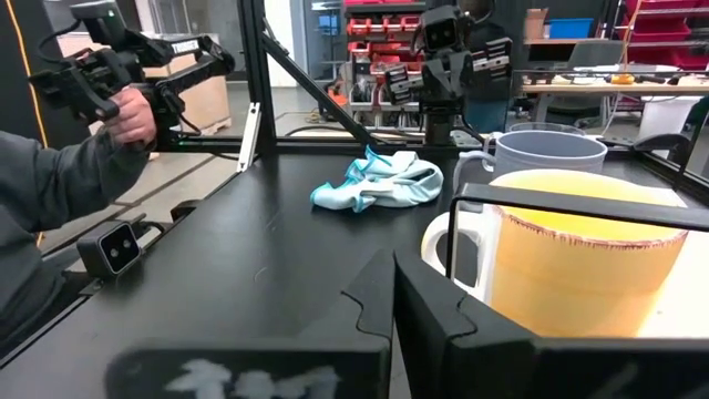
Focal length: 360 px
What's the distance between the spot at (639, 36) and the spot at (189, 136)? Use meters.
Roughly 4.086 meters.
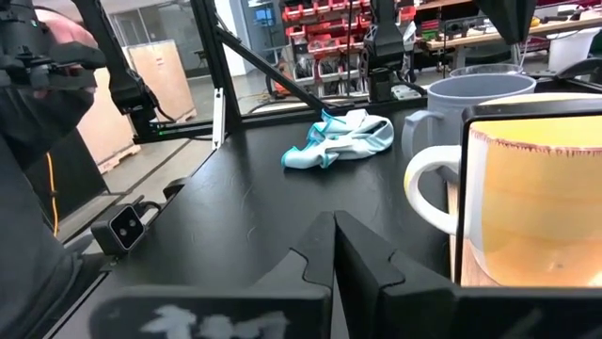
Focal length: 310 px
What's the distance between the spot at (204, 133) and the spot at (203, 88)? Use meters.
Roughly 3.694 meters.
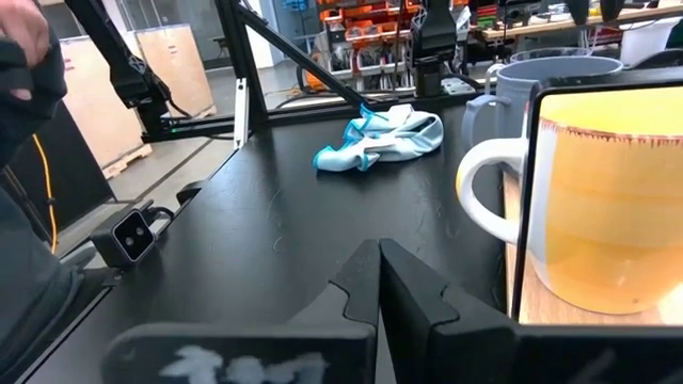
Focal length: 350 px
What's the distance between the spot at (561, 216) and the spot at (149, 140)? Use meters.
Roughly 0.803 meters.
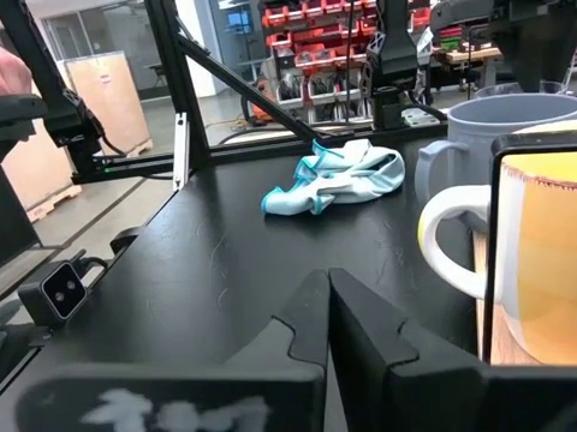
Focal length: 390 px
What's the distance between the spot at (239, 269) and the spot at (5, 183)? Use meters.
Roughly 2.534 meters.
